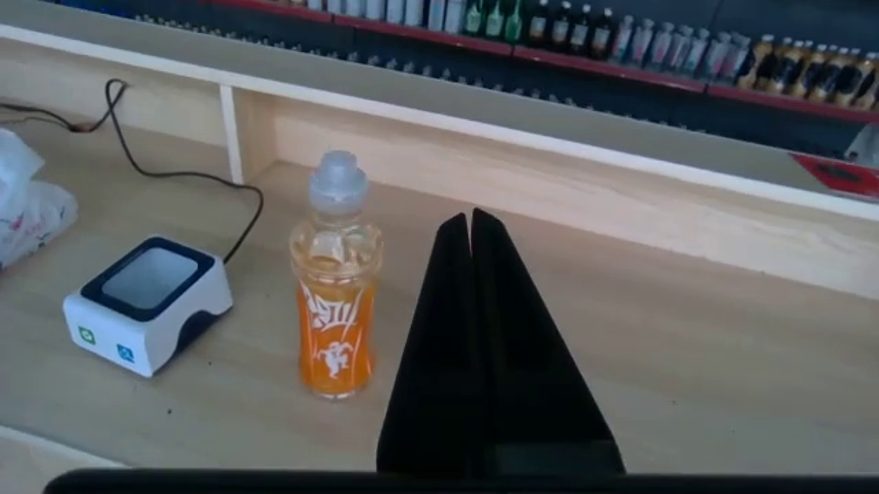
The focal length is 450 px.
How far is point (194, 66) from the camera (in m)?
0.550
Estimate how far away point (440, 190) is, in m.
0.662
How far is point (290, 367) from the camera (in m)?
0.397
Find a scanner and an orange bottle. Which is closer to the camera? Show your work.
Scanner: at (146, 302), depth ~ 38.8 cm
Orange bottle: at (334, 297), depth ~ 31.9 cm
Depths: 31.9 < 38.8
Closer to the camera: orange bottle
